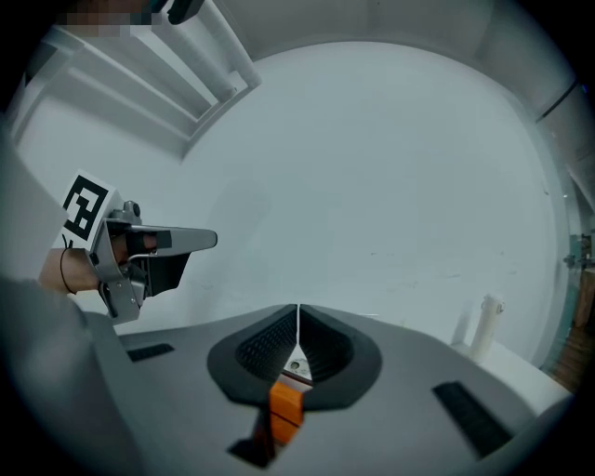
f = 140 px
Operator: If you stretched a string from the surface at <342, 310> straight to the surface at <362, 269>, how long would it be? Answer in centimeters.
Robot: 12.9 centimeters.
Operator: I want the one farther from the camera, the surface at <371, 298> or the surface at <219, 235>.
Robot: The surface at <219, 235>.
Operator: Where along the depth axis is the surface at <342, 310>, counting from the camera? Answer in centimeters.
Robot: 36.3 centimeters.
